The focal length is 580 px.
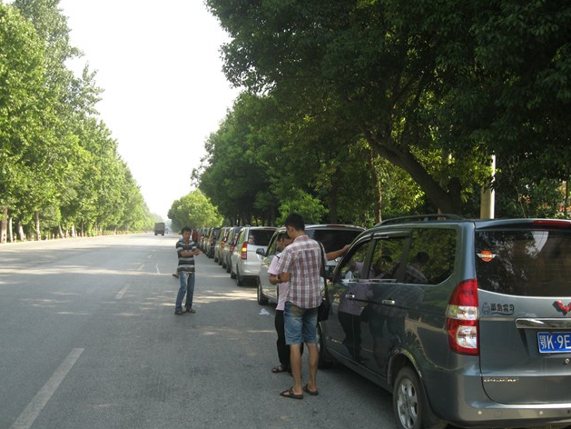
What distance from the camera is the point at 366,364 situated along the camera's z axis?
5468 millimetres

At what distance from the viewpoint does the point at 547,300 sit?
407 centimetres

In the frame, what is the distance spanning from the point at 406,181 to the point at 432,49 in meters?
11.2

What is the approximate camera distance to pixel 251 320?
1064 centimetres

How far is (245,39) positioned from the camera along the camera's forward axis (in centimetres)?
1266

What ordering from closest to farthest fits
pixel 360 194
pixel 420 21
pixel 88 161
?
pixel 420 21 < pixel 360 194 < pixel 88 161

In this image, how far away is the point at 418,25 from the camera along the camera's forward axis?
9.88m

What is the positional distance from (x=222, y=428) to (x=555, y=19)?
6205 mm

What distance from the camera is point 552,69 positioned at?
7028 mm

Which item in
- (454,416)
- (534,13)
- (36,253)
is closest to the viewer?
(454,416)

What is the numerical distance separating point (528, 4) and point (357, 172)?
15.5m

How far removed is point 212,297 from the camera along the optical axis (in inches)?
550

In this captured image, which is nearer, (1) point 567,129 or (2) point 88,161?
(1) point 567,129

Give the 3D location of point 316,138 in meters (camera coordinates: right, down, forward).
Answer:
(0.96, -2.36, 17.90)

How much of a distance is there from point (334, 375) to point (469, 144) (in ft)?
14.8

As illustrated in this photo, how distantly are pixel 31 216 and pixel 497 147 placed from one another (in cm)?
6442

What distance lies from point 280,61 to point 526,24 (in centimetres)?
672

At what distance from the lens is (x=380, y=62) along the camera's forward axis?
11454 millimetres

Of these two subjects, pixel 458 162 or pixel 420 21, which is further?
pixel 458 162

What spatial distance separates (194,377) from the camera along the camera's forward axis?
6.39 metres

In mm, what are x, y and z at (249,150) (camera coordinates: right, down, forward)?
(-2256, -3976, 35724)

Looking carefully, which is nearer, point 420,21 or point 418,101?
point 420,21

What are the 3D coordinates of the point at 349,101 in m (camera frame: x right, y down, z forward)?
(1.46, -2.59, 13.20)
